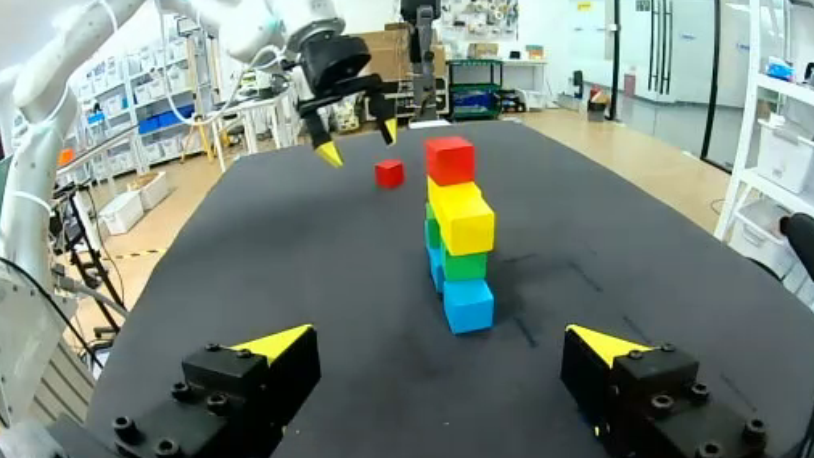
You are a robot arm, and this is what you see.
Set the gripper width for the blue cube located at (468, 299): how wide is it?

3.4 cm

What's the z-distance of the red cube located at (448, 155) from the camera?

24.9 cm

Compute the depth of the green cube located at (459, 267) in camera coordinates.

24.3 cm

